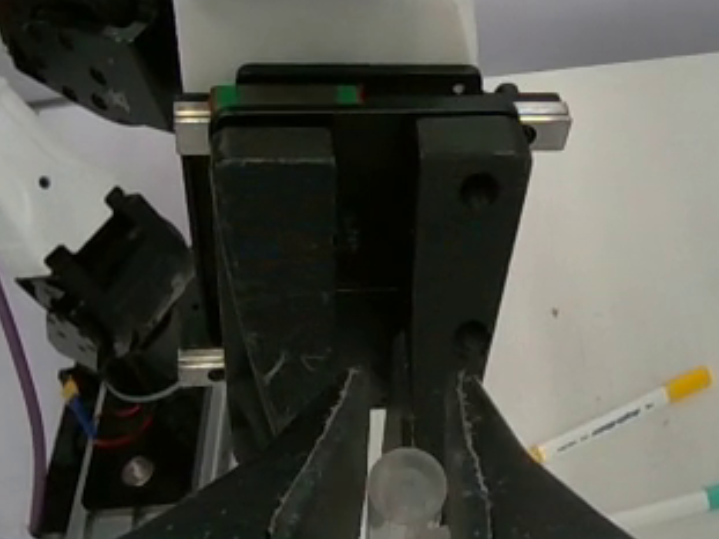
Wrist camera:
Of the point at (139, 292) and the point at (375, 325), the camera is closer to the point at (375, 325).
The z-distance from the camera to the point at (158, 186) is 29.5 in.
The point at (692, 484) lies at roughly 19.6 in from the camera.
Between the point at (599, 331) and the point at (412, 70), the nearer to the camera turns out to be the point at (412, 70).
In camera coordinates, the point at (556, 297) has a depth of 23.6 in.
